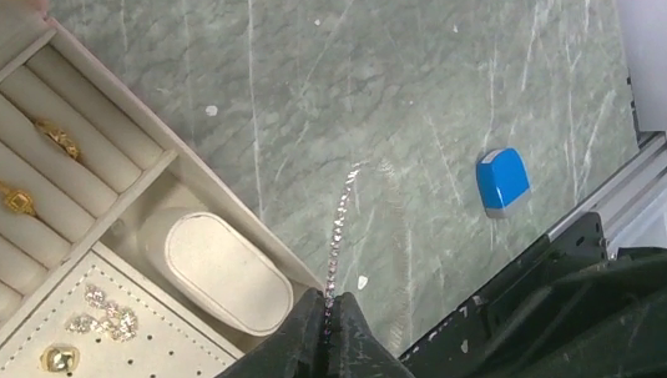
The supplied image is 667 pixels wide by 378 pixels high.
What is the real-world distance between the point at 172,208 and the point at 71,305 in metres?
0.06

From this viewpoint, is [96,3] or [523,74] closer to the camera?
[96,3]

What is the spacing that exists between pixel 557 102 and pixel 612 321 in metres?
0.44

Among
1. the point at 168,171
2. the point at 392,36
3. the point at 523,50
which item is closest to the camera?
the point at 168,171

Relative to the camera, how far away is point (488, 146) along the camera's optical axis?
46.9 cm

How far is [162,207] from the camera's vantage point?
236mm

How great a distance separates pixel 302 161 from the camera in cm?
36.1

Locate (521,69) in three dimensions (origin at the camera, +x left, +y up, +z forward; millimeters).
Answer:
(-172, 108, 493)

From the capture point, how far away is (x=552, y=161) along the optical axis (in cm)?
52.5

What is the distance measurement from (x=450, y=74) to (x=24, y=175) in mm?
325

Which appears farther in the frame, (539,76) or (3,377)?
(539,76)

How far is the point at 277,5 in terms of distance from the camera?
0.35 metres

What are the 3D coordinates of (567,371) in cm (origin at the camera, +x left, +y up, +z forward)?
(-6.3, -4.9, 13.9)

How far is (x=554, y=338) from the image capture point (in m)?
0.16

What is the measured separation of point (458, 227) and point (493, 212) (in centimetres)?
3.9

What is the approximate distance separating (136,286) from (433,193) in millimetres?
264

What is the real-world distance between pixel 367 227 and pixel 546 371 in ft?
0.83

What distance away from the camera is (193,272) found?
0.23 meters

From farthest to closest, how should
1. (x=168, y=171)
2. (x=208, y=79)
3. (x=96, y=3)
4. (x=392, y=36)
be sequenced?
(x=392, y=36) > (x=208, y=79) > (x=96, y=3) > (x=168, y=171)

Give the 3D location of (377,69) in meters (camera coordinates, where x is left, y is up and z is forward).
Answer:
(-0.032, 0.086, 0.396)

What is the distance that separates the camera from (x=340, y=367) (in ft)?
0.28

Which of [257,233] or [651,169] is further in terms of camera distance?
[651,169]

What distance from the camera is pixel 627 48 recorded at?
0.65 metres
